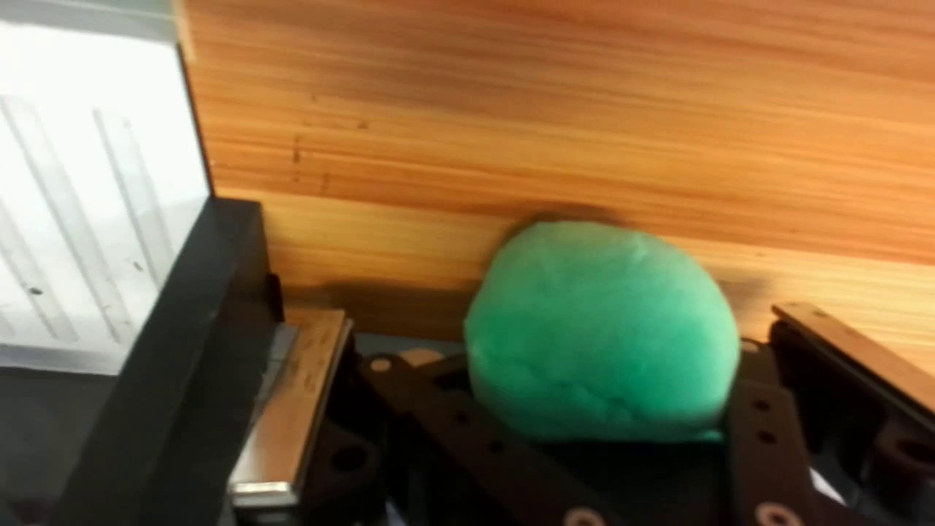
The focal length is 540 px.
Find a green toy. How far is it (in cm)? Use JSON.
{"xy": [602, 338], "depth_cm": 9.3}
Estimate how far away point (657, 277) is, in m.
0.10
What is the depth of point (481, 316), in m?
0.10
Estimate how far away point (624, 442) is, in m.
0.09
